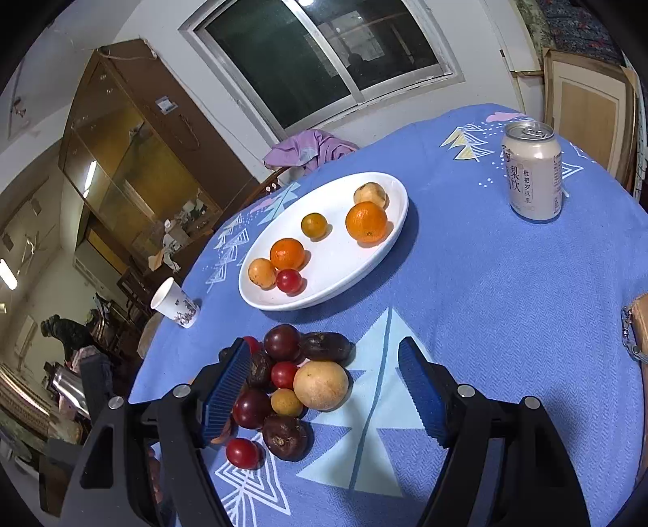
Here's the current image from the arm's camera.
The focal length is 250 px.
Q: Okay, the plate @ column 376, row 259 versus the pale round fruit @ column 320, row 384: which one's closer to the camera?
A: The pale round fruit.
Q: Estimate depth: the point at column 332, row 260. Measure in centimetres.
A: Approx. 30.8 centimetres.
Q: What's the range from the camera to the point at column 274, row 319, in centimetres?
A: Approx. 30.4 centimetres.
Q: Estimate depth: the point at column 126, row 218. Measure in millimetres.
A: Approx. 1418 millimetres.
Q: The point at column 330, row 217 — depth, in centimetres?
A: Approx. 38.3 centimetres.
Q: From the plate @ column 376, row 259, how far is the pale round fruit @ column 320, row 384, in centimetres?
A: Approx. 12.3 centimetres.
